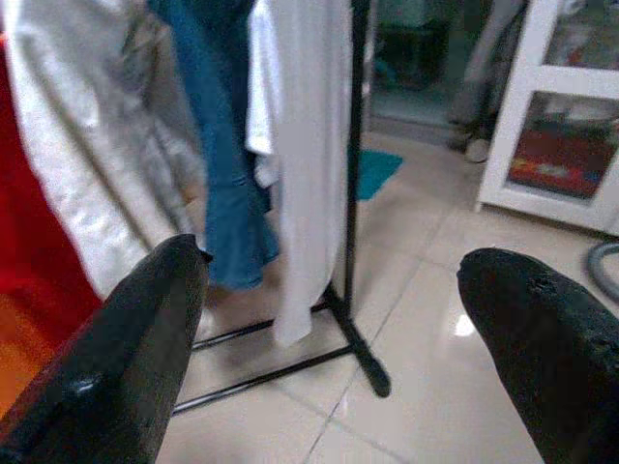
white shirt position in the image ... 305,145
